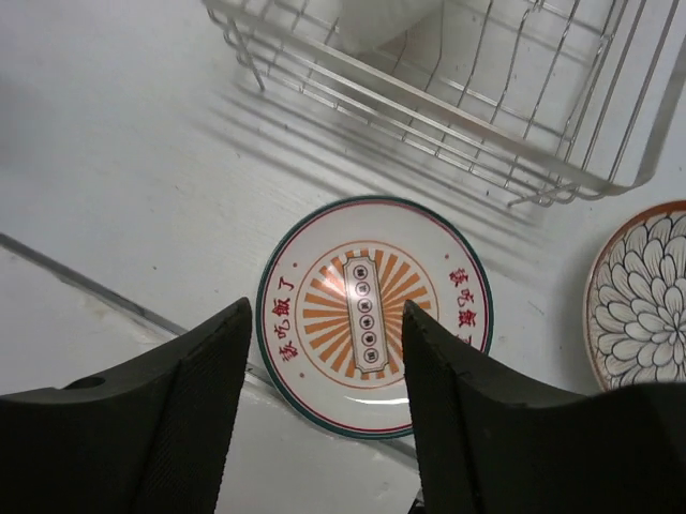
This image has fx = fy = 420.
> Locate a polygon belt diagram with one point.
Polygon belt diagram not visible
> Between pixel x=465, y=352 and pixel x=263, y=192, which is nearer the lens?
Pixel x=465, y=352
